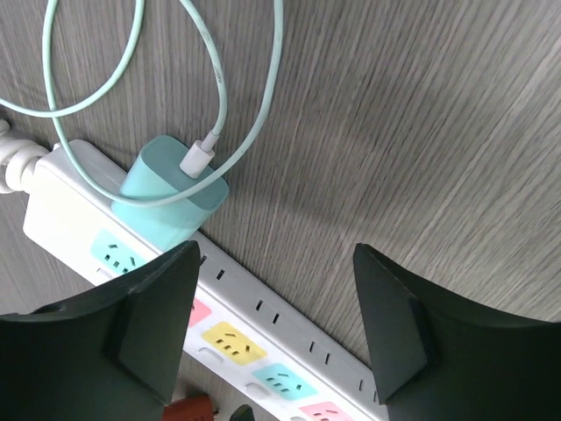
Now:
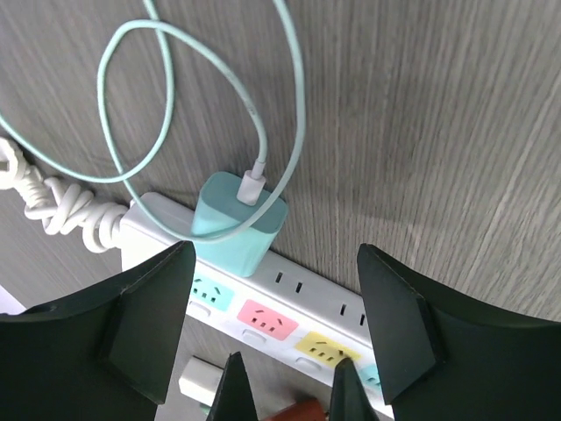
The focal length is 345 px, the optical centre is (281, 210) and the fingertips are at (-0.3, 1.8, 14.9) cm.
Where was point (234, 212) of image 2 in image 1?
[173, 180]
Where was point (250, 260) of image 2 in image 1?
[177, 235]
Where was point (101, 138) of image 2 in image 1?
[37, 64]
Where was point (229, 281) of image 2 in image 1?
[148, 253]
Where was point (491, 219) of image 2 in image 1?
[414, 242]
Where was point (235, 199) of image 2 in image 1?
[177, 167]
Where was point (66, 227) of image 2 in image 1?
out of view
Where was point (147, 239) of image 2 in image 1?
[68, 190]
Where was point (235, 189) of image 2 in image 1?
[179, 156]
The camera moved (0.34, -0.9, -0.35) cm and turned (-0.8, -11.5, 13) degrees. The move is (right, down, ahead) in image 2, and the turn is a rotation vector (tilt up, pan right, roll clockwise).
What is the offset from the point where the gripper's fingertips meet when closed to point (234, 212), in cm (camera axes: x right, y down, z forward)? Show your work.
In image 1: (173, 180)
Lens distortion: small
With the camera's turn undone = (173, 180) rotated by (0.8, 11.5, -13) degrees = (241, 193)
Disparity in y = 193 - 212 = -19 px
Pixels from centre = 193 - 210 = -17 px
Depth = (focal length · move down - pixels from centre · move ahead) / disparity = (345 · (-0.9) - (-17) · (-0.35)) / (-19) = (-310.5 - 5.95) / (-19) = -316.45 / (-19) = 16.7 cm
Right of the camera = (x - centre x) · depth / focal length = (234 - 281) · 16.7 / 345 = -2.3 cm
Down from the camera = (y - centre y) · depth / focal length = (212 - 210) · 16.7 / 345 = 0.1 cm
From the fingertips = (right, down, depth) - fingertips = (-2.3, 0.1, 16.7) - (-0.3, 1.8, 14.9) = (-2.0, -1.7, 1.8) cm
Would closing now pinch that exact spot? no
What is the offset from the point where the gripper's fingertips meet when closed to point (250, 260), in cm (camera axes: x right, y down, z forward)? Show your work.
In image 1: (177, 235)
Lens distortion: small
With the camera's turn undone = (177, 235) rotated by (0.8, 11.5, -13) degrees = (256, 244)
Disparity in y = 244 - 260 = -16 px
Pixels from centre = 244 - 210 = 34 px
Depth = (focal length · move down - pixels from centre · move ahead) / disparity = (345 · (-0.9) - 34 · (-0.35)) / (-16) = (-310.5 - (-11.9)) / (-16) = -298.6 / (-16) = 18.7 cm
Right of the camera = (x - centre x) · depth / focal length = (250 - 281) · 18.7 / 345 = -1.7 cm
Down from the camera = (y - centre y) · depth / focal length = (260 - 210) · 18.7 / 345 = 2.7 cm
From the fingertips = (right, down, depth) - fingertips = (-1.7, 2.7, 18.7) - (-0.3, 1.8, 14.9) = (-1.4, 0.9, 3.8) cm
Would closing now pinch that exact spot? no
